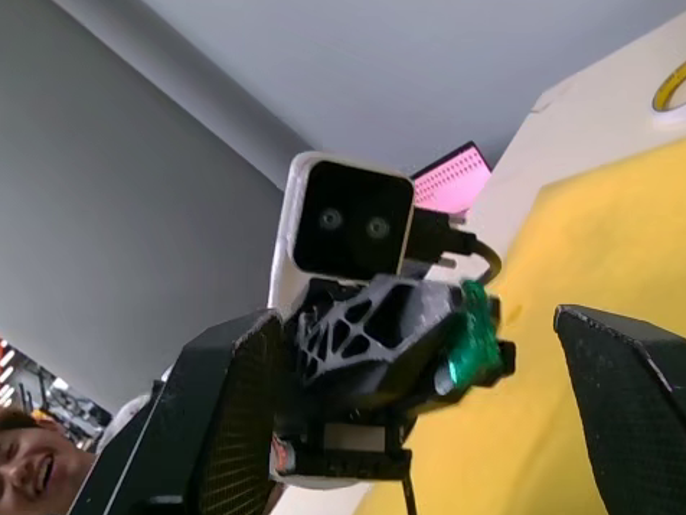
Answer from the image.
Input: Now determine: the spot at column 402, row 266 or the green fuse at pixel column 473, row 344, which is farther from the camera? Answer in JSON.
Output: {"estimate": "spot at column 402, row 266"}
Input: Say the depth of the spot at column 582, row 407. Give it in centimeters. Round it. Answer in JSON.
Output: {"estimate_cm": 10}
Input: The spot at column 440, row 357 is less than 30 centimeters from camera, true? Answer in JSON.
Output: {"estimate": true}
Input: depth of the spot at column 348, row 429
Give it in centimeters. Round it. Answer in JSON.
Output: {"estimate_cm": 17}
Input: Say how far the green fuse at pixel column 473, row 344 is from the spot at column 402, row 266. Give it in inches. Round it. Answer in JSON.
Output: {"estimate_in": 5}
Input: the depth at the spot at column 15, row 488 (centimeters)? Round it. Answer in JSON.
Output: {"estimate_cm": 92}
